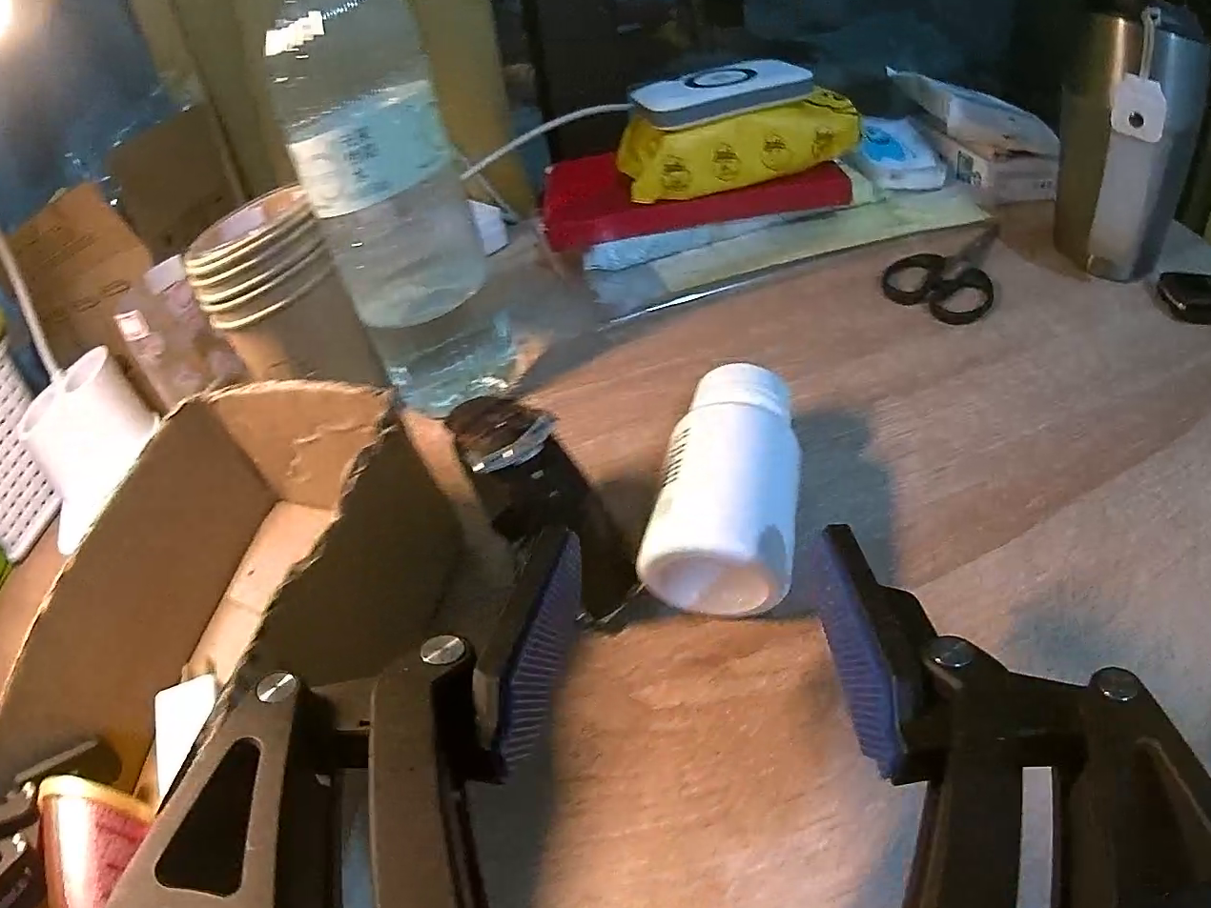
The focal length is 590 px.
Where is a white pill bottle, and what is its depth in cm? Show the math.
Position in the image: (728, 486)
Opposite edges: (661, 484), (799, 495)
Apparent size = √((799 - 661)² + (495 - 484)²) = 138 px
Physical size ≈ 4.0 cm
Depth = focal length · physical size / apparent size = 590 · 4.0 / 138 = 17.1 cm
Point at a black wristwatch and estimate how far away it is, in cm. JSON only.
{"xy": [523, 467], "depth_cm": 14.5}
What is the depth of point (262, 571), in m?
0.19
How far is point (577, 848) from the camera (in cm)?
11.7
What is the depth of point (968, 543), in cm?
17.7
